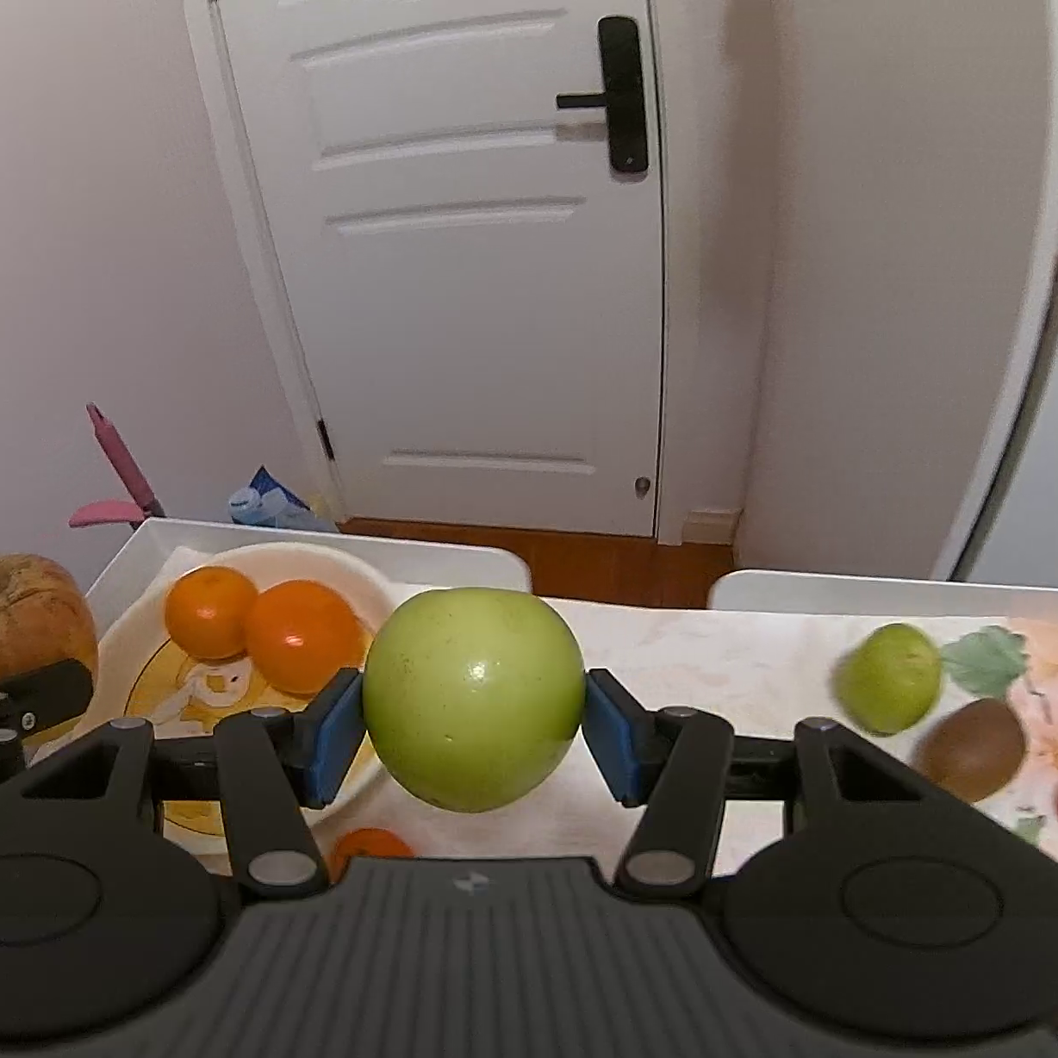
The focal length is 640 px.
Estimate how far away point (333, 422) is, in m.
1.452
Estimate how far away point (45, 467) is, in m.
0.785
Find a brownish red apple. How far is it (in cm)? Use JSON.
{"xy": [12, 616], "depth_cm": 16.4}
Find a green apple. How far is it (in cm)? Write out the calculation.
Pixel: (471, 675)
Opposite edges: (363, 700), (582, 700)
Size in the image = 582 − 363 = 219 px
True size ≈ 4.4 cm
Depth = focal length × true size / size in the image = 640 × 4.4 / 219 = 12.9 cm
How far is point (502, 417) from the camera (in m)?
1.338
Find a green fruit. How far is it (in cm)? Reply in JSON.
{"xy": [888, 682], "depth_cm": 25.2}
